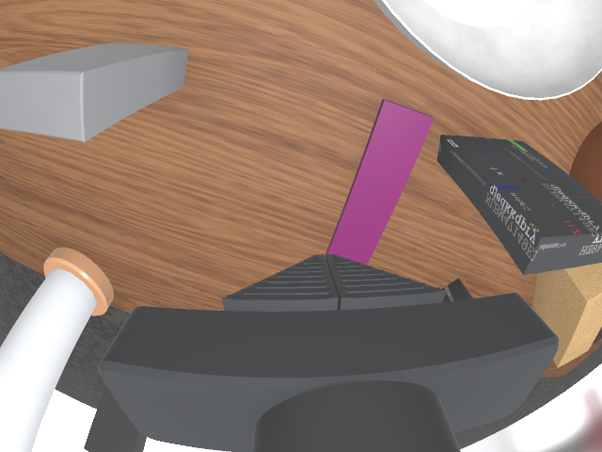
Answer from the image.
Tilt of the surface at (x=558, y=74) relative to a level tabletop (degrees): 75°
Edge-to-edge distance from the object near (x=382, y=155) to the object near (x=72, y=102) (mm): 119 mm
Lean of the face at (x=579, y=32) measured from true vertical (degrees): 27°
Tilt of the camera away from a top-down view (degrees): 36°
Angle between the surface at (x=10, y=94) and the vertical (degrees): 90°
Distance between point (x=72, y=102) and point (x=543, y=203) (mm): 188 mm
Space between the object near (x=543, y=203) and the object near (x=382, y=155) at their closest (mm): 11 mm
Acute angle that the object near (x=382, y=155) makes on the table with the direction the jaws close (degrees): 76°
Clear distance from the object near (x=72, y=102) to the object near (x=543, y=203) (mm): 165 mm
